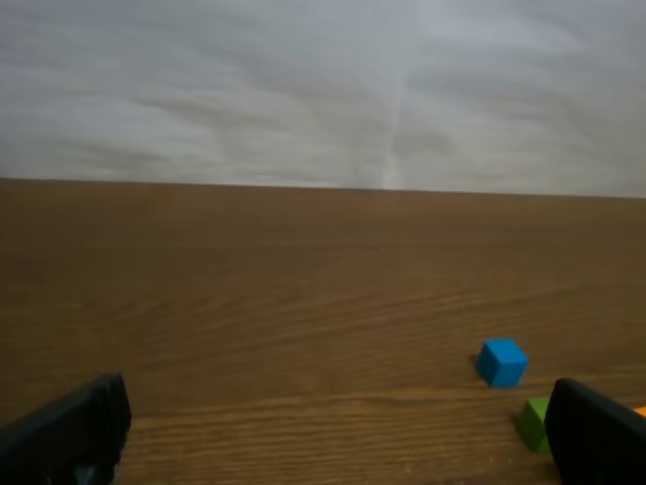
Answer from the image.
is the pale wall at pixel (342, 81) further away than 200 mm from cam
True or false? true
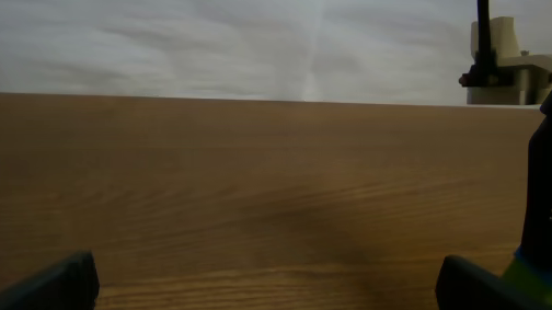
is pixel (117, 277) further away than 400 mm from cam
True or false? false
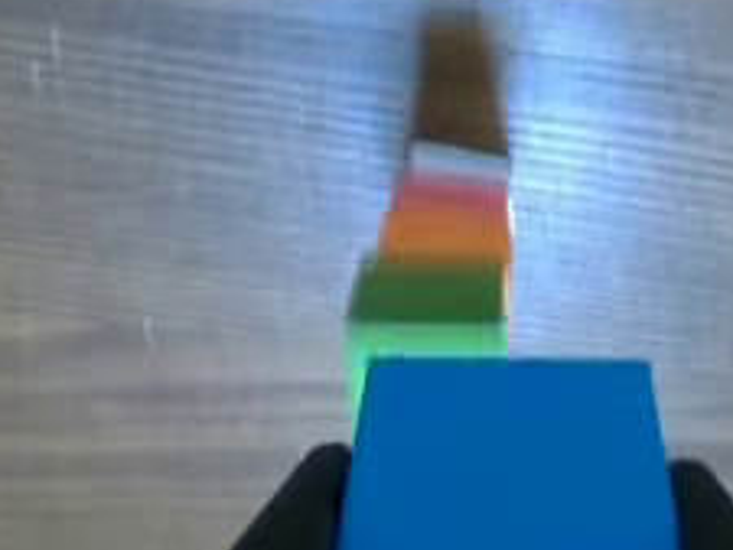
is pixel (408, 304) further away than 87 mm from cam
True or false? true
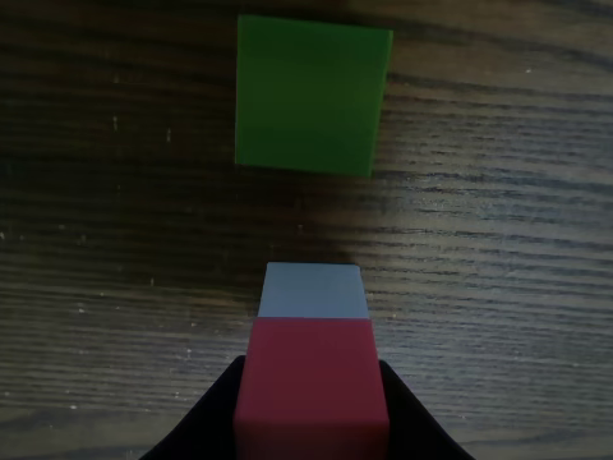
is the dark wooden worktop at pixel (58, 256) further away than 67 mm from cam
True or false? true
